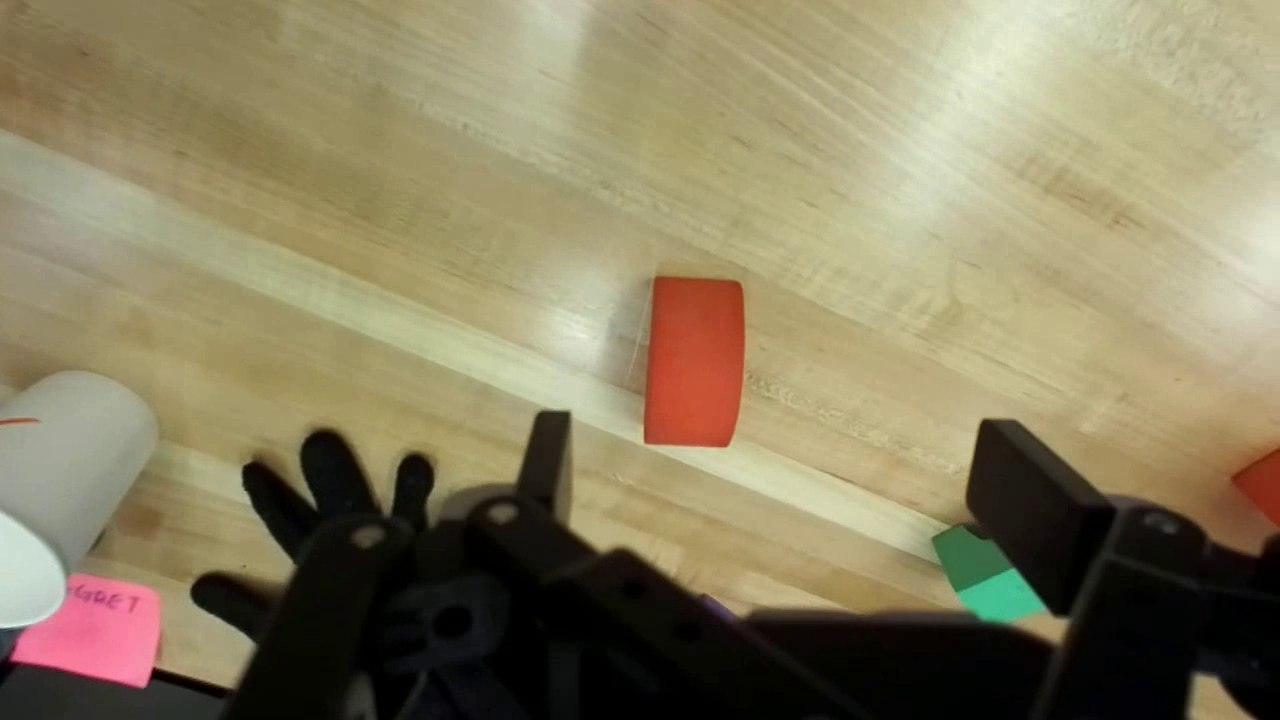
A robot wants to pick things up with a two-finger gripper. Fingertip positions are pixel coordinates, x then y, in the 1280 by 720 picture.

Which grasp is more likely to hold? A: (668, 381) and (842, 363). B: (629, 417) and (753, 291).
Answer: B

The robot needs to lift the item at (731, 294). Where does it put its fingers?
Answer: [[622, 352], [762, 359]]

